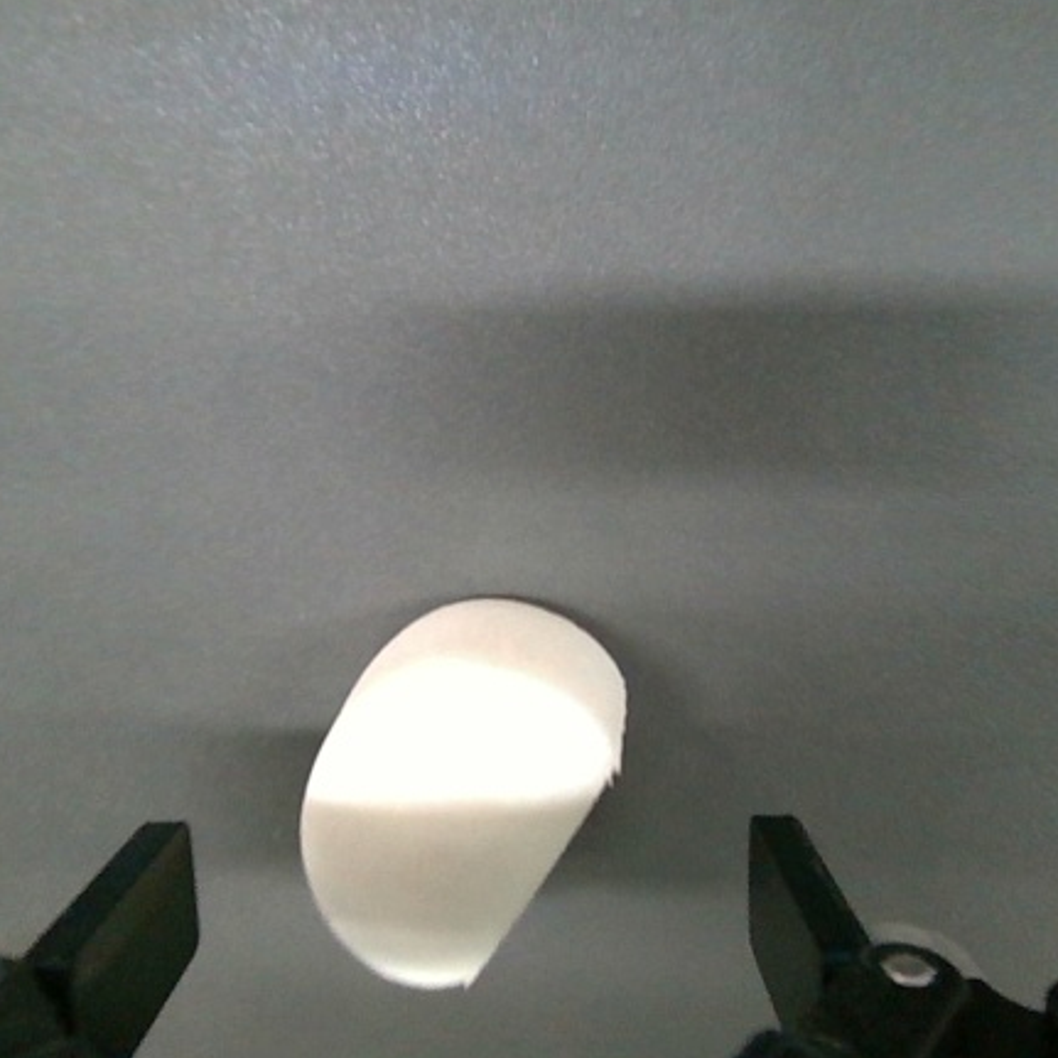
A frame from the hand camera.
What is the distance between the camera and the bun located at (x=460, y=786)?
~147 mm

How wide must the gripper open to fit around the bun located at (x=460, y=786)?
~42 mm

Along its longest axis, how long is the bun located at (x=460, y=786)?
~65 mm

